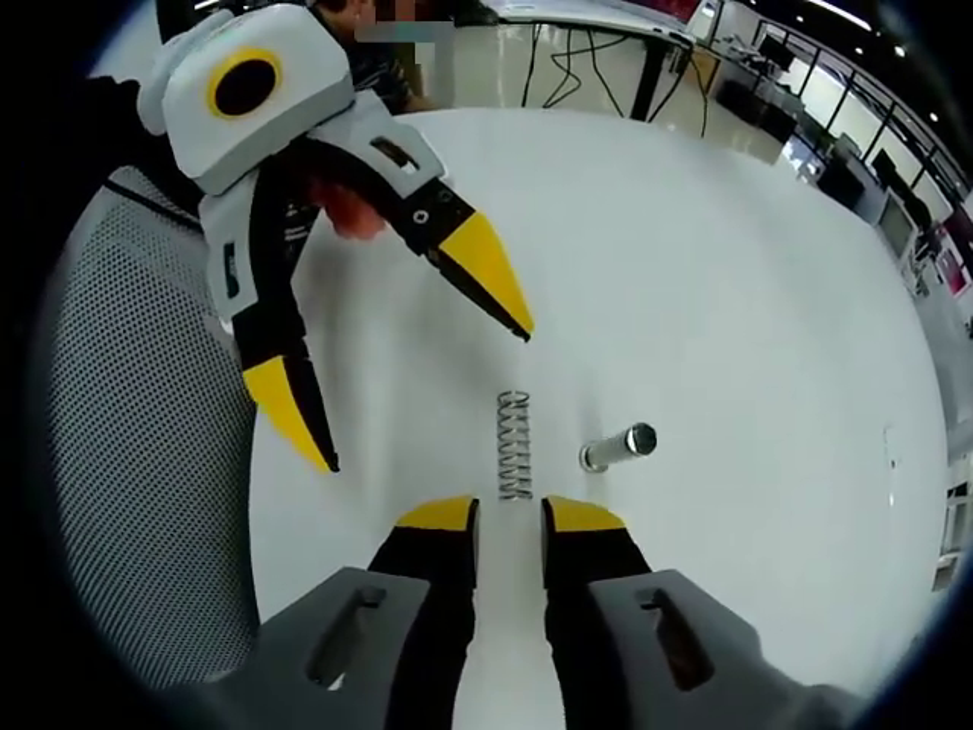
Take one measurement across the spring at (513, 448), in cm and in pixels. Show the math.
True span ≈ 5.5 cm
Endpoints: (511, 391), (515, 499)
Span in pixels = √((515 − 511)² + (499 − 391)²) = 108 px
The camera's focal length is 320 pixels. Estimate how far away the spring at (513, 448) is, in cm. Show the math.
Distance = focal length × true span / span in pixels = 320 × 5.5 / 108 = 16.3 cm
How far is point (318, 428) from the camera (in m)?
0.101
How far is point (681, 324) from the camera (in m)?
0.185
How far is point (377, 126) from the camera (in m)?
0.100
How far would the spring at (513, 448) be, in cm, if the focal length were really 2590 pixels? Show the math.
Distance = focal length × true span / span in pixels = 2590 × 5.5 / 108 = 131.9 cm
